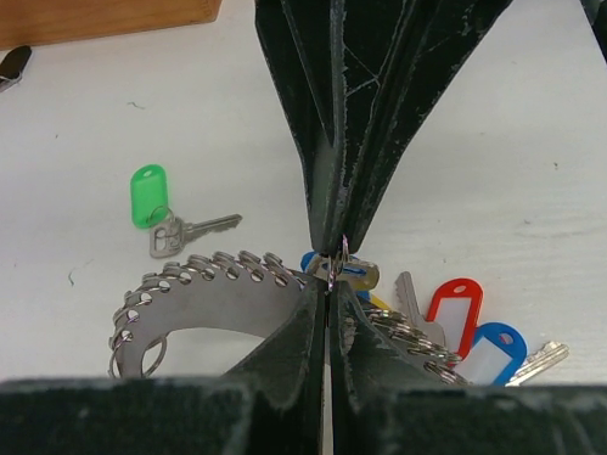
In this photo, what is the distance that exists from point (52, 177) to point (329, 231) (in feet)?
0.821

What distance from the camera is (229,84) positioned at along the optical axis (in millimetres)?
331

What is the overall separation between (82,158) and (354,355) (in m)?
0.287

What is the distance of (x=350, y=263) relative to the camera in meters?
0.144

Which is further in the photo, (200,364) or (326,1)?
(200,364)

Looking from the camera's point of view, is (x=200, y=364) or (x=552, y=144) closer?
(x=200, y=364)

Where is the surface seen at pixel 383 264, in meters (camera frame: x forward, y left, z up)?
(0.229, -0.039, -0.018)

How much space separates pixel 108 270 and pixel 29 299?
0.045 m

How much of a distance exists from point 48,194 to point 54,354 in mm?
113

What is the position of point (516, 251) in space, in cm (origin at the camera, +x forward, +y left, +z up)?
(21.7, -10.0, -1.1)

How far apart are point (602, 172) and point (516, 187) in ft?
0.145

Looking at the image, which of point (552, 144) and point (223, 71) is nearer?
point (552, 144)

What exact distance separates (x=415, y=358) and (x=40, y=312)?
0.674 feet

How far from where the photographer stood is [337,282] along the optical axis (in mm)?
139

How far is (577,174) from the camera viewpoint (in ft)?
0.764

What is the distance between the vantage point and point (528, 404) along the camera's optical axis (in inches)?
1.25

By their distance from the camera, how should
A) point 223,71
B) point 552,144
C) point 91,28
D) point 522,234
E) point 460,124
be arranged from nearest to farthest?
1. point 522,234
2. point 552,144
3. point 460,124
4. point 223,71
5. point 91,28

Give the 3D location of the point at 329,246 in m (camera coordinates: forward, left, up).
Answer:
(0.137, -0.008, -0.005)

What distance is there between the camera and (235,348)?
222 millimetres

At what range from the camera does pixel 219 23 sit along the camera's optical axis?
0.377 metres

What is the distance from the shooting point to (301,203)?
0.260m

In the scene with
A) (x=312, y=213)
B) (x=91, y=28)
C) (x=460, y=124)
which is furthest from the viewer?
(x=91, y=28)

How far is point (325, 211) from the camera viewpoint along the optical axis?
0.433 feet
